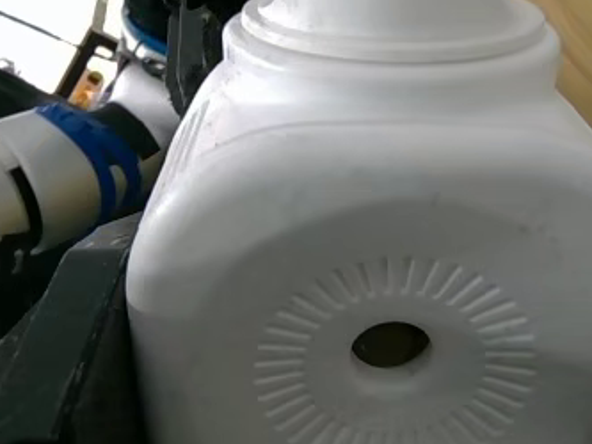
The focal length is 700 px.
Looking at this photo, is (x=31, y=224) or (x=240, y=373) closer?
(x=240, y=373)

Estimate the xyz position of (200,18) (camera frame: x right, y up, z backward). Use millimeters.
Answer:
(-30, 63, -214)

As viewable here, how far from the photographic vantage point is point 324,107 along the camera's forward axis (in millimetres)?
66

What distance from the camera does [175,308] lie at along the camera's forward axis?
0.070 meters

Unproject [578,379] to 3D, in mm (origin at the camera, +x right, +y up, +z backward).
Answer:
(30, -17, -75)

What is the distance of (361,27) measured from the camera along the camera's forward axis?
6.6 cm

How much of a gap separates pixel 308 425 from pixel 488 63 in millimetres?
44

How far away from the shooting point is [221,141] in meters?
0.068

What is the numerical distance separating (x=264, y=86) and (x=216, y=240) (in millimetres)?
17

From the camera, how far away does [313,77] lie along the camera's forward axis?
2.63 inches

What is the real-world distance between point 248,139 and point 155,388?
3.0cm

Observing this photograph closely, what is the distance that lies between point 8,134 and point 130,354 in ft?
0.865

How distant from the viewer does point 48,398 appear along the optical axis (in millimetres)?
63

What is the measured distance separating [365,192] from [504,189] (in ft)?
0.042

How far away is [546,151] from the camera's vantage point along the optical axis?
64 mm

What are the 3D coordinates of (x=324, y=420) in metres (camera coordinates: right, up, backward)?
(0.003, -0.022, -0.080)

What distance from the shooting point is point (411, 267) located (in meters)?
0.069

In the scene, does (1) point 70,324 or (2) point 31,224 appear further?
(2) point 31,224

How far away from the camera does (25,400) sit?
6.3cm
